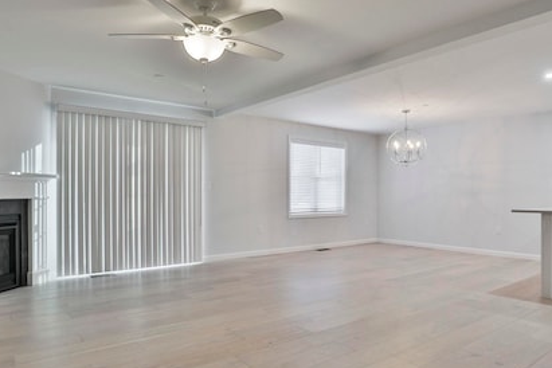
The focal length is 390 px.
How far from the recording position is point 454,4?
2.96 m

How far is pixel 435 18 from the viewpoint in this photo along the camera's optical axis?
10.5ft

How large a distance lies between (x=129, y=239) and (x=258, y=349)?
3761mm

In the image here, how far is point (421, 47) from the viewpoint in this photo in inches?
141

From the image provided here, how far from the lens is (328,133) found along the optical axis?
8410mm

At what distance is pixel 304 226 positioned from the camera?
26.2ft

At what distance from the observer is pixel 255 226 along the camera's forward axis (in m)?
7.28

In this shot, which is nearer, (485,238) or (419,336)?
(419,336)

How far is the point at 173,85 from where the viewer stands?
17.5ft

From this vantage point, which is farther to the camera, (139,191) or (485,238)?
(485,238)

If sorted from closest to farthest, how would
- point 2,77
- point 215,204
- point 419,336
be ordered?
point 419,336 → point 2,77 → point 215,204

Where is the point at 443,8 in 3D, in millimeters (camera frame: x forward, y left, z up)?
(3036, -1306, 1351)

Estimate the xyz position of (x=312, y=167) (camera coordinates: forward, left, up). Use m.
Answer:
(8.16, -0.77, 0.33)

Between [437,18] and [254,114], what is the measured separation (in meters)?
4.37

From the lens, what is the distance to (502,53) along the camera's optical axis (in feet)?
12.7

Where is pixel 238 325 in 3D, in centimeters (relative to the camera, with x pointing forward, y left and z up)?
(329, 31, -120)

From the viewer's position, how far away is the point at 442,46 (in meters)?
3.42

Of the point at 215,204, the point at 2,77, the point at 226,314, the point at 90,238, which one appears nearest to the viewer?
the point at 226,314

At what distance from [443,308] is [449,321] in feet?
1.38

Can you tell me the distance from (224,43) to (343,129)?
585 centimetres

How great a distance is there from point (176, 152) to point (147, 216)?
1.11 metres

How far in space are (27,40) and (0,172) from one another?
5.23 ft
